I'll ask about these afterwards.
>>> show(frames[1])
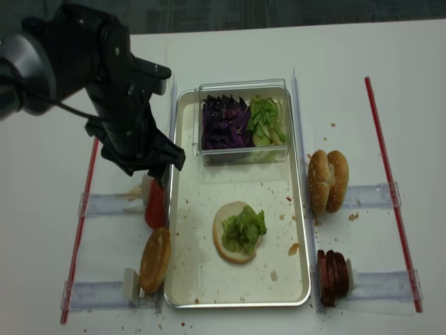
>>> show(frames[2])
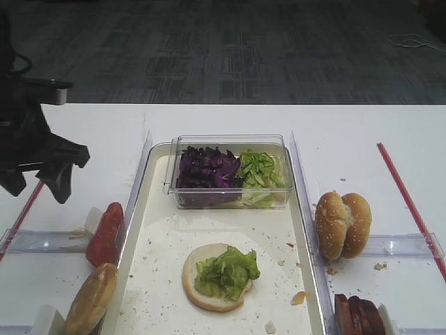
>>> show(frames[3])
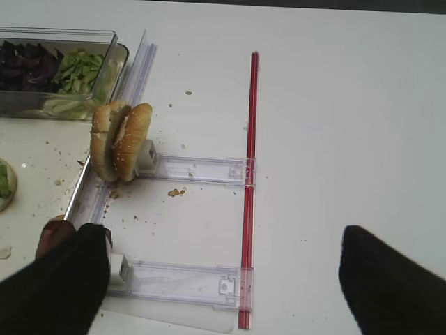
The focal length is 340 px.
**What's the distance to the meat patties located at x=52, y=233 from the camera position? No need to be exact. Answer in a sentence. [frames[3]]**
The meat patties located at x=52, y=233 lie at roughly 0.30 m from the camera.

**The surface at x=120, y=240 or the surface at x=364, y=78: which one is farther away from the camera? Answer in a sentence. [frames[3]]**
Between the surface at x=364, y=78 and the surface at x=120, y=240, the one that lies farther from the camera is the surface at x=364, y=78.

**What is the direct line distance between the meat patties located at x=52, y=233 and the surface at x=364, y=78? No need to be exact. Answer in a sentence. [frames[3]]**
The vector from the meat patties located at x=52, y=233 to the surface at x=364, y=78 has a length of 0.45 m.

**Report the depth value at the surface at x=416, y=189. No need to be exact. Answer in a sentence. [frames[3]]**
The camera's distance to the surface at x=416, y=189 comes out to 0.40 m.

